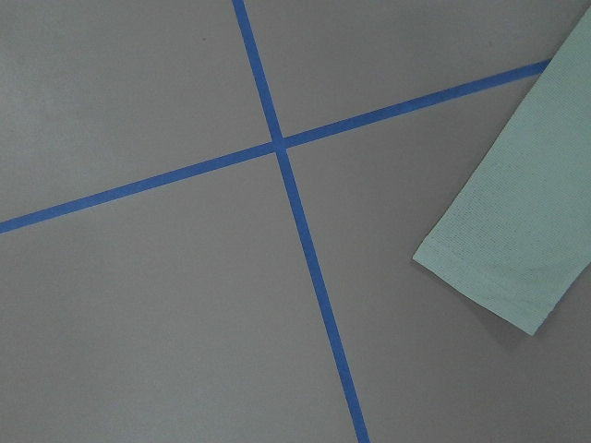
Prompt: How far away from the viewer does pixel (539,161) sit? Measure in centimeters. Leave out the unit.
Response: 37.5

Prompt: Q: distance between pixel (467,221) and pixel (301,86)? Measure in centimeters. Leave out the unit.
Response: 19.0

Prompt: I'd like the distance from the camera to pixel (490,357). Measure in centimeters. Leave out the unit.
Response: 37.5

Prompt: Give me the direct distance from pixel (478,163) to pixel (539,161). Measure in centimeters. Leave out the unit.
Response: 5.2

